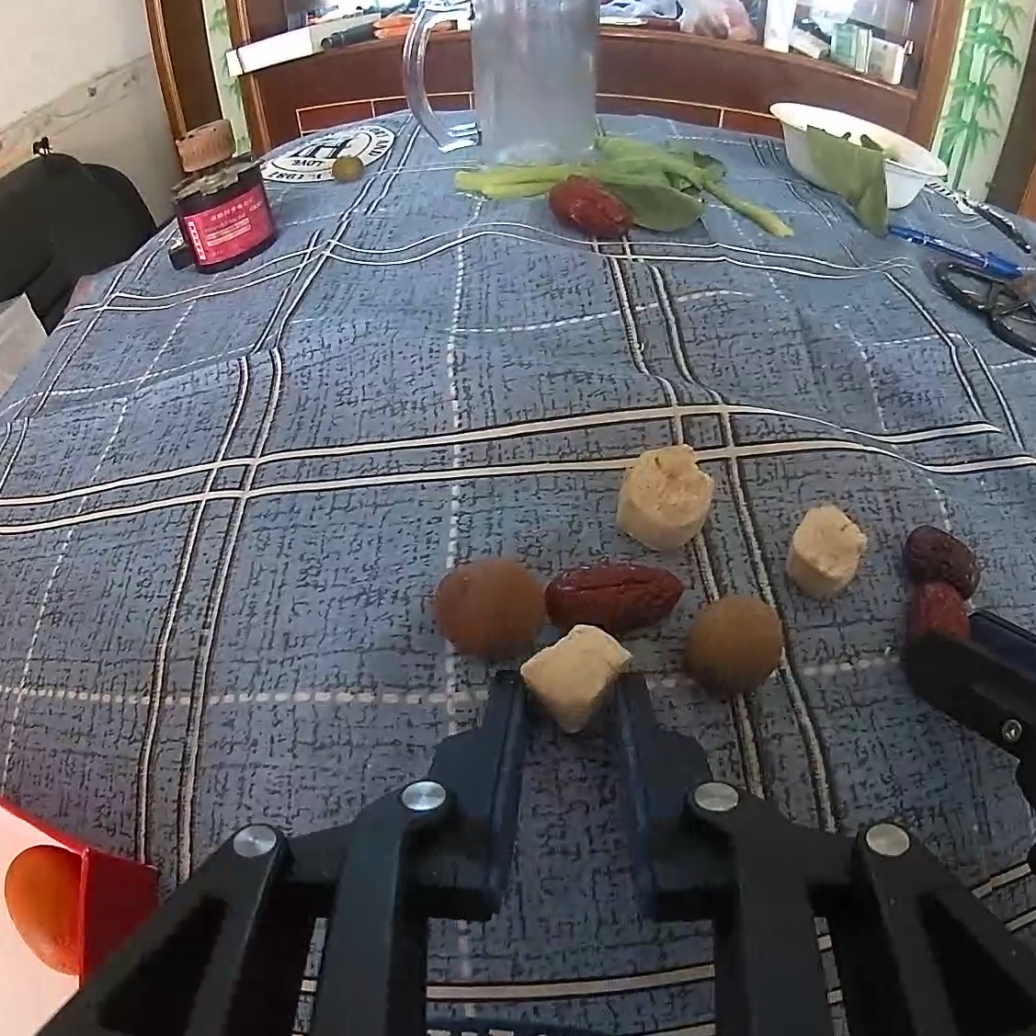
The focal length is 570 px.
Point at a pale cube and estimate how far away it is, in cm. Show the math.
Position in the image: (576, 675)
Opposite edges: (542, 705), (619, 641)
Apparent size = sqrt((619 - 542)^2 + (705 - 641)^2) = 100 px
Real size: about 2.1 cm
Distance = focal length * real size / apparent size = 570 * 2.1 / 100 = 12.0 cm
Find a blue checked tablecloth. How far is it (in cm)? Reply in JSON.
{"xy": [356, 399], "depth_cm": 18.4}
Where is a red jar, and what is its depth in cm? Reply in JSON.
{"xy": [222, 215], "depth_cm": 23.7}
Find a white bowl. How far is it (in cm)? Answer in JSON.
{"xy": [908, 184], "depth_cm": 30.4}
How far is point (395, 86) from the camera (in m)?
0.69
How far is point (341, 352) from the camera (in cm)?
19.7
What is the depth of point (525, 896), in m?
0.10
